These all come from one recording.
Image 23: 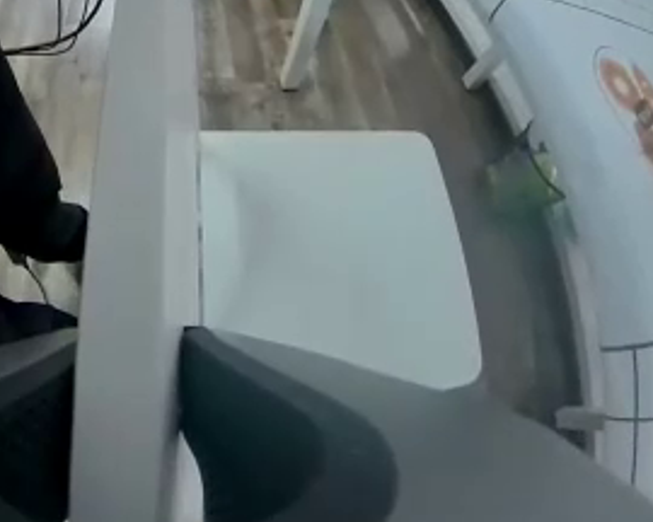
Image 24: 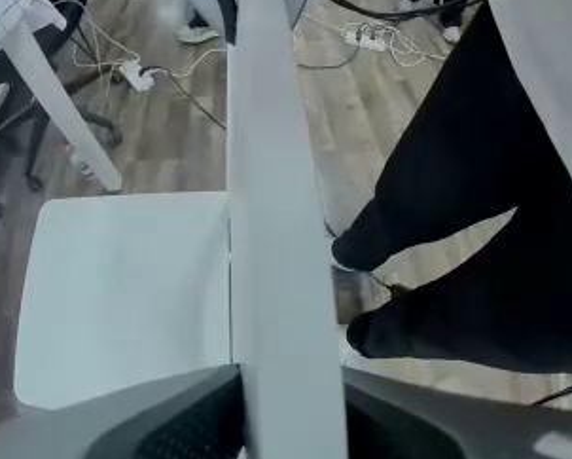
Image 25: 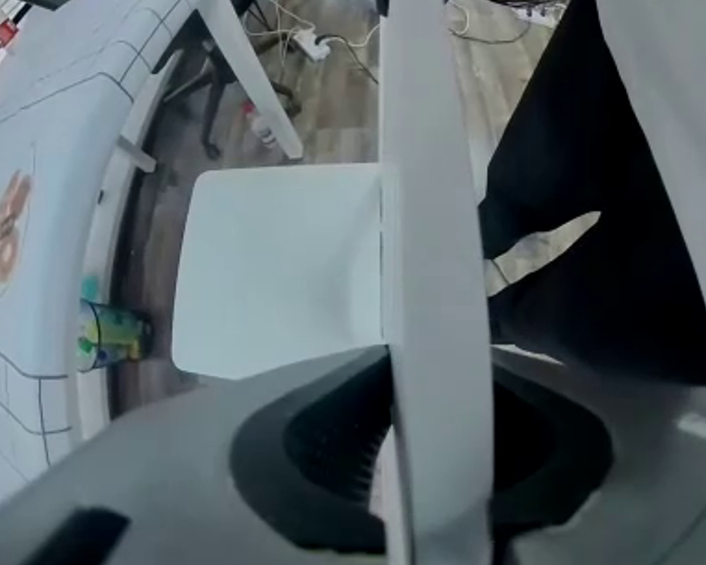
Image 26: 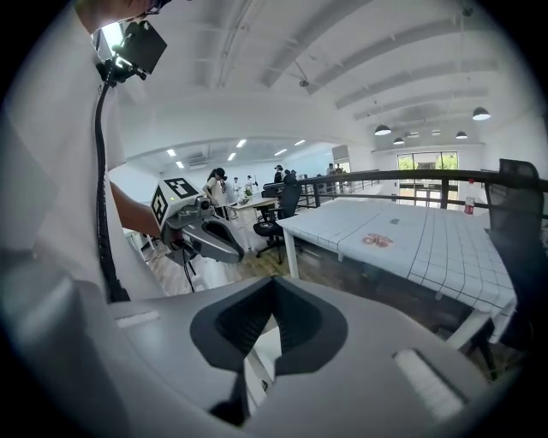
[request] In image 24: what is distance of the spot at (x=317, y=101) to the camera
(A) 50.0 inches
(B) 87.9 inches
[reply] A
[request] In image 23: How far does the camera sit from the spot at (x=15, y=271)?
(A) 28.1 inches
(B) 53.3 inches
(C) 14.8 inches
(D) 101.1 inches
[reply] A
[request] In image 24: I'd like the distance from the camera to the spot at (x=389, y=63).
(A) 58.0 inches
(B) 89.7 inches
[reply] A
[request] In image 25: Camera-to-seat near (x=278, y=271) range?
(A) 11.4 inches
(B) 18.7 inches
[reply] B
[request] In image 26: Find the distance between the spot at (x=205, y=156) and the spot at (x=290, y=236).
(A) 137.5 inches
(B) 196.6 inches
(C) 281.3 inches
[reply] B
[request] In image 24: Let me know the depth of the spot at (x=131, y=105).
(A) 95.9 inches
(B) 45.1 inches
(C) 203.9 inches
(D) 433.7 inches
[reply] B
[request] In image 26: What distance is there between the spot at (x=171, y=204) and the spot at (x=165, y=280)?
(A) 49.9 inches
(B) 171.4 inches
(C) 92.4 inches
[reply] C
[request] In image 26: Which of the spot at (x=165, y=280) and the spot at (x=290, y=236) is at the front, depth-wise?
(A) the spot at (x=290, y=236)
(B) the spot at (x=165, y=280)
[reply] A
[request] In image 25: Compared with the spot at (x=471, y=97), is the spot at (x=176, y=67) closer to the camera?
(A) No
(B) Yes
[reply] A
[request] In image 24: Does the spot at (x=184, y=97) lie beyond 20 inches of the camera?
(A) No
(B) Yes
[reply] B
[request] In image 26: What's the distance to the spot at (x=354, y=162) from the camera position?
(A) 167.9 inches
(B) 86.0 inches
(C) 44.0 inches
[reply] A
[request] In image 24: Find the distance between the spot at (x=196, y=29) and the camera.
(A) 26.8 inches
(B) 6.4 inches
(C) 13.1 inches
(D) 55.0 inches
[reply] D
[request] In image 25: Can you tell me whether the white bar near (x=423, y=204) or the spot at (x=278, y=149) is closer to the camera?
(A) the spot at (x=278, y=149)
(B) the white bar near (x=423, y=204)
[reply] B
